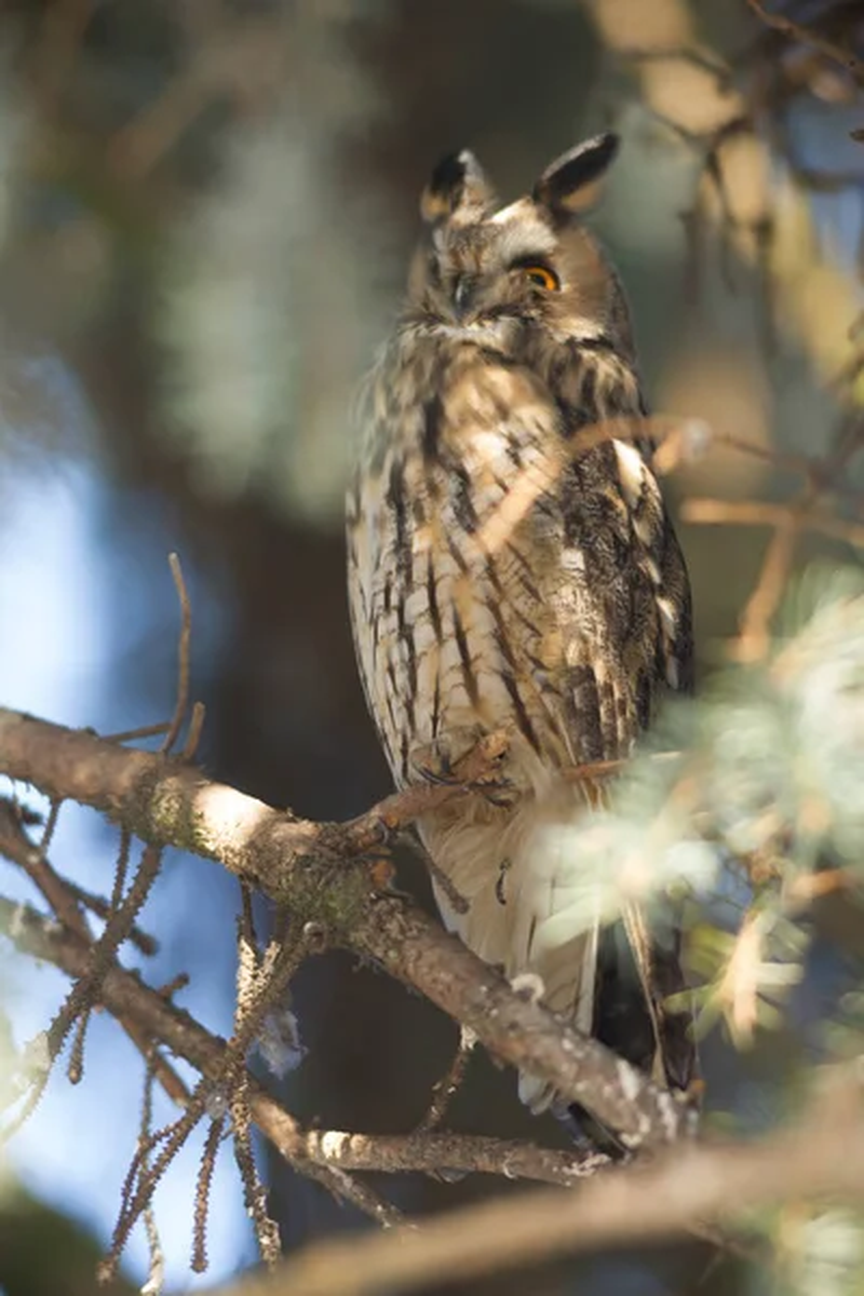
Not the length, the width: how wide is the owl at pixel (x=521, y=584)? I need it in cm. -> ~11.8 centimeters.
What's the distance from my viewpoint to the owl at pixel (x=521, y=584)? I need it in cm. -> ~81.6 centimeters.
